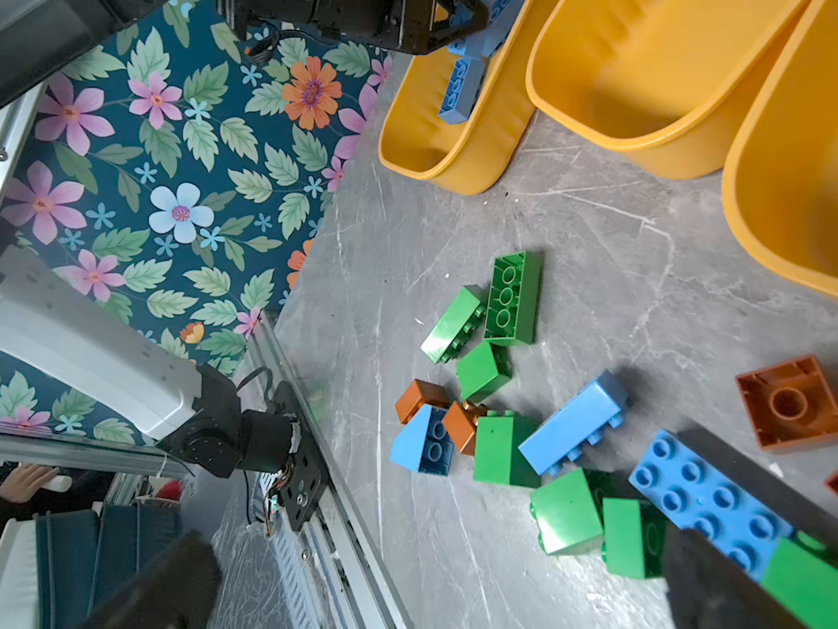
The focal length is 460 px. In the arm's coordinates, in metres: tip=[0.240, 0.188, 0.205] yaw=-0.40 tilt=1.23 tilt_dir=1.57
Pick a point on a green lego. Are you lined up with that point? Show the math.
Green lego: pixel (828, 592)
Going straight down, the gripper lands at: (746, 579)
Error right in the picture ≈ 0.034 m
Error up in the picture ≈ -0.006 m
Picture right, in the arm's axes = (cos(yaw), sin(yaw)) = (cos(-0.40), sin(-0.40)) = (0.921, -0.389)
Picture up, in the arm's axes = (-sin(yaw), cos(yaw)) = (0.389, 0.921)
Move = error right * picture right + error up * picture up = 0.034 * (0.921, -0.389) + (-0.006) * (0.389, 0.921) = (0.029, -0.019) m
Target = tip + move = (0.240, 0.188) + (0.029, -0.019) = (0.269, 0.169) m
Length of the move = sqrt(0.029^2 + (-0.019)^2) = 0.035 m
Lined up (within 0.02 m)? 0.035 >= 0.02, so no
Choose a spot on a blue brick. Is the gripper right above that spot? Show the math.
Blue brick: pixel (597, 409)
Going straight down, the gripper lands at: (746, 579)
Error right in the picture ≈ -0.037 m
Error up in the picture ≈ 0.075 m
Picture right, in the arm's axes = (cos(yaw), sin(yaw)) = (cos(-0.40), sin(-0.40)) = (0.921, -0.389)
Picture up, in the arm's axes = (-sin(yaw), cos(yaw)) = (0.389, 0.921)
Move = error right * picture right + error up * picture up = -0.037 * (0.921, -0.389) + 0.075 * (0.389, 0.921) = (-0.005, 0.083) m
Target = tip + move = (0.240, 0.188) + (-0.005, 0.083) = (0.235, 0.271) m
Length of the move = sqrt((-0.005)^2 + 0.083^2) = 0.083 m
Lined up (within 0.02 m)? 0.083 >= 0.02, so no
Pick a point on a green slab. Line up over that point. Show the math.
Green slab: pixel (502, 468)
Going straight down, the gripper lands at: (746, 579)
Error right in the picture ≈ -0.107 m
Error up in the picture ≈ 0.059 m
Picture right, in the arm's axes = (cos(yaw), sin(yaw)) = (cos(-0.40), sin(-0.40)) = (0.921, -0.389)
Picture up, in the arm's axes = (-sin(yaw), cos(yaw)) = (0.389, 0.921)
Move = error right * picture right + error up * picture up = -0.107 * (0.921, -0.389) + 0.059 * (0.389, 0.921) = (-0.076, 0.096) m
Target = tip + move = (0.240, 0.188) + (-0.076, 0.096) = (0.164, 0.284) m
Length of the move = sqrt((-0.076)^2 + 0.096^2) = 0.122 m
Lined up before moving (within 0.02 m)? 0.122 >= 0.02, so no
